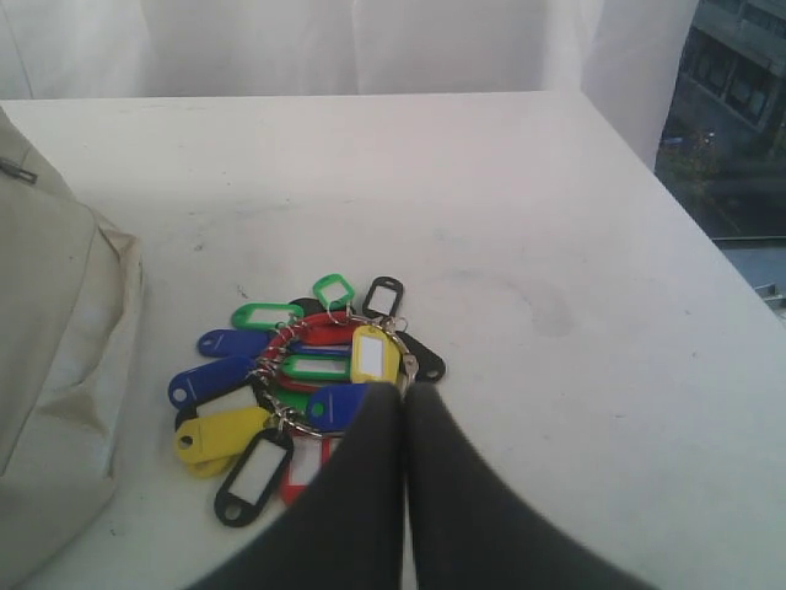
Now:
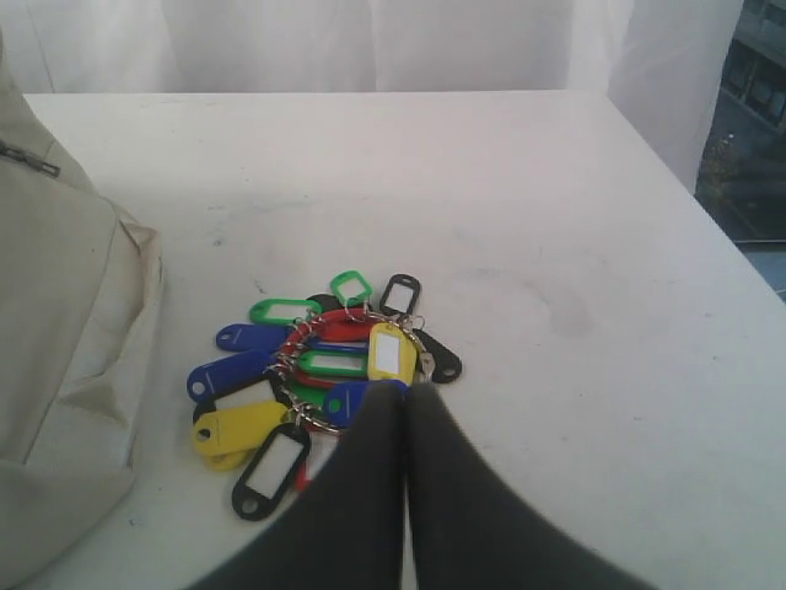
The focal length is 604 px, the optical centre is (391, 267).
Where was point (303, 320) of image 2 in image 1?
[286, 324]
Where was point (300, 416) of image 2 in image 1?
[283, 420]
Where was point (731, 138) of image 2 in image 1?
[711, 136]
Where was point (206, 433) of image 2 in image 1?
[188, 440]
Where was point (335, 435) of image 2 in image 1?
[319, 439]
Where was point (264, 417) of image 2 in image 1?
[247, 422]
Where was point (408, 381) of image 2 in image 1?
[394, 383]
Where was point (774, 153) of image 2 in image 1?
[752, 150]
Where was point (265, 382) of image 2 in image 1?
[248, 388]
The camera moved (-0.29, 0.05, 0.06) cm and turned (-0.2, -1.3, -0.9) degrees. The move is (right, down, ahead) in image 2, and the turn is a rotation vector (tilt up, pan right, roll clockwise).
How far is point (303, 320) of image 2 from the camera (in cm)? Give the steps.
Match in image 1: (286, 324)
Lens distortion: small
Without the rotation = (286, 324) rotated by (0.2, 1.3, 0.9) degrees = (299, 320)
Shift in x = 299 - 303 = -4 px, too small to triangulate
Estimated depth ≈ 36.0 cm
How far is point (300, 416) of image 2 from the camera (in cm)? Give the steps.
Match in image 1: (283, 420)
Lens distortion: small
Without the rotation = (283, 420) rotated by (0.2, 1.3, 0.9) degrees = (295, 416)
Shift in x = 295 - 300 = -5 px, too small to triangulate
Estimated depth ≈ 30.3 cm
